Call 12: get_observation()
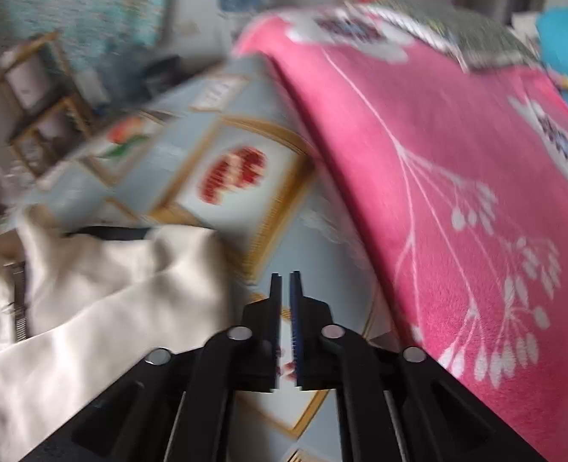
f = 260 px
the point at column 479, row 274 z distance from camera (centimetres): 15.8
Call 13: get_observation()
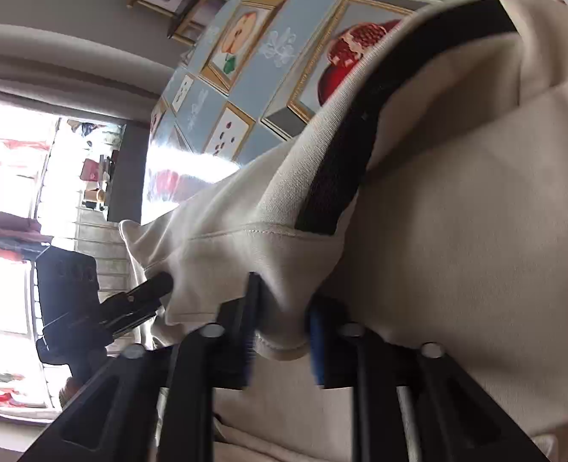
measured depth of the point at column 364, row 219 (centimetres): 10.2
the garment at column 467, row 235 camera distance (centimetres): 7.3
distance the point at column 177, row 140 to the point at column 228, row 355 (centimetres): 29.6
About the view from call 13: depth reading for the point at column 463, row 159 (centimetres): 7.5
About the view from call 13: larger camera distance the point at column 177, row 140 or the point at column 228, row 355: point at column 177, row 140
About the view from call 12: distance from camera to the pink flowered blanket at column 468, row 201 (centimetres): 18.9
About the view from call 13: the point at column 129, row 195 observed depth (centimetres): 124.6
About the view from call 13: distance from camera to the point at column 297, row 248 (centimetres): 9.0
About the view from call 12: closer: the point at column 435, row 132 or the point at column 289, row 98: point at column 435, row 132
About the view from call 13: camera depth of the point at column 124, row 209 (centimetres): 124.6
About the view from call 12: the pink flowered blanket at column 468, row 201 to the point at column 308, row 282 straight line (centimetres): 15.8
